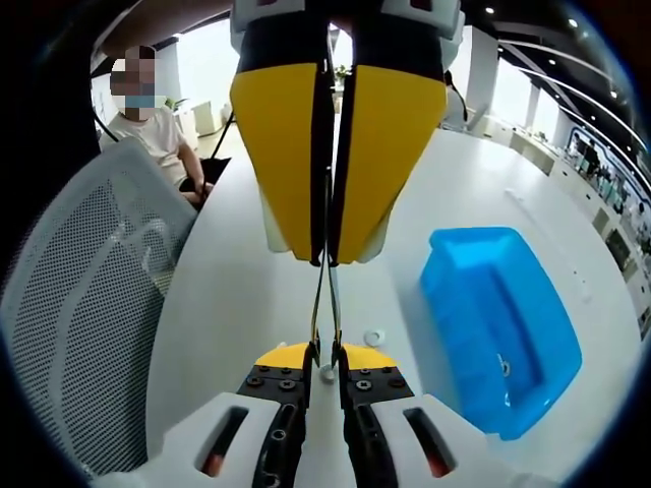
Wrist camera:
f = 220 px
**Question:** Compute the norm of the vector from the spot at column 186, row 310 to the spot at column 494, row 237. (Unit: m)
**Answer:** Approximately 0.299 m.

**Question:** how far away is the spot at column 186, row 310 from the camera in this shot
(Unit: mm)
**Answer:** Approximately 159 mm.

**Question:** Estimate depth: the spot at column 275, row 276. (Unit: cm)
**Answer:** Approximately 19.0 cm.

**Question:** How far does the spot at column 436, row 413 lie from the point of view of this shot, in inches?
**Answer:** Approximately 1.8 in.

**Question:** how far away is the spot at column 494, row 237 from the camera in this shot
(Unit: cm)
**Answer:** Approximately 16.5 cm.

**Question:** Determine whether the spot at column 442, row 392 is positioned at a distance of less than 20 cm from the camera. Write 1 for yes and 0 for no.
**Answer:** 1

